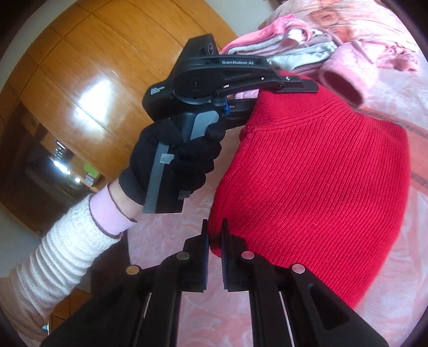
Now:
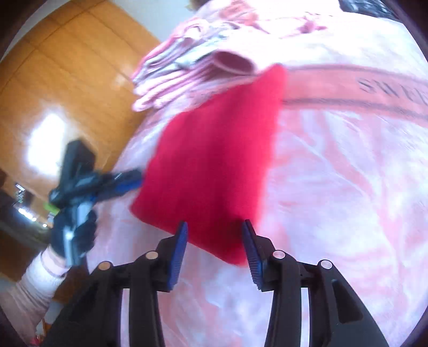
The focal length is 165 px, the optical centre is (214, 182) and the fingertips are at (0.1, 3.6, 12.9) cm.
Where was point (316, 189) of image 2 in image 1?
[393, 264]
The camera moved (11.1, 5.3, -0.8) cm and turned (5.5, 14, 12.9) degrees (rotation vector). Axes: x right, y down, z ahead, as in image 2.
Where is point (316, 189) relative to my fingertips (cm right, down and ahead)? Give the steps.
In image 1: (393, 264)
Lens distortion: too large to triangulate
Depth ≈ 13.0 cm
Right of the camera ≈ 9.3 cm
Down from the camera ≈ 0.6 cm
Offset = (right, down, depth) - fingertips = (9.3, 0.6, 13.0) - (0.1, 3.6, 12.9) = (9.2, -3.0, 0.1) cm
Would closing now pinch that exact spot? no
